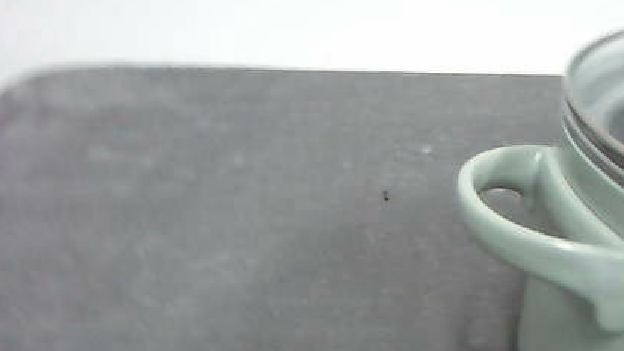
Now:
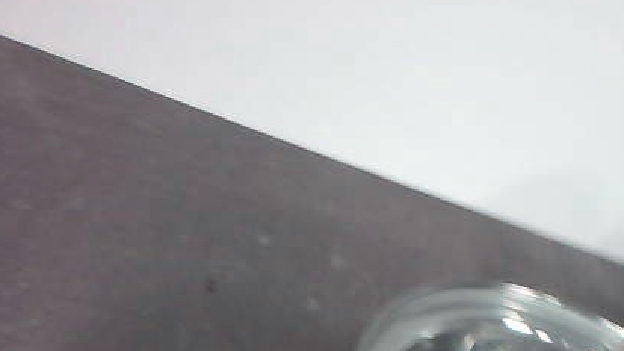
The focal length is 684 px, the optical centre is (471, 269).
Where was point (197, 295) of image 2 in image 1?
[374, 205]
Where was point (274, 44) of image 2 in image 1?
out of view
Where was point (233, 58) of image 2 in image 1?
[342, 0]
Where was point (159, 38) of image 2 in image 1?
[269, 7]
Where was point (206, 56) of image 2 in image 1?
[317, 9]
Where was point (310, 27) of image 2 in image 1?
out of view
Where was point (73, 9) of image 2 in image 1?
[186, 9]
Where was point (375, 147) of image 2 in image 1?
[509, 45]
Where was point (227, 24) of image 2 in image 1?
out of view
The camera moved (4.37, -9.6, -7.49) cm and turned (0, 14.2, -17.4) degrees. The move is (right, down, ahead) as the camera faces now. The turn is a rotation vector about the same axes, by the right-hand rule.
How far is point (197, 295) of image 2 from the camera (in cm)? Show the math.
Match in image 1: (374, 205)
Lens distortion: small
Without the rotation = (374, 205) rotated by (0, -14.2, 17.4) degrees = (220, 146)
Parallax in y = 146 - 295 = -149 px
Pixels from centre = 146 - 269 = -123 px
Depth = (focal length * move down - pixels from centre * move ahead) / parallax = (684 * (-9.6) - (-123) * (-7.49)) / (-149) = (-6566.4 - 921.27) / (-149) = -7487.67 / (-149) = 50.3 cm
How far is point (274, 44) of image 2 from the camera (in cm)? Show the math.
Match in image 1: out of view, so can't triangulate
Depth ~ 70.4 cm
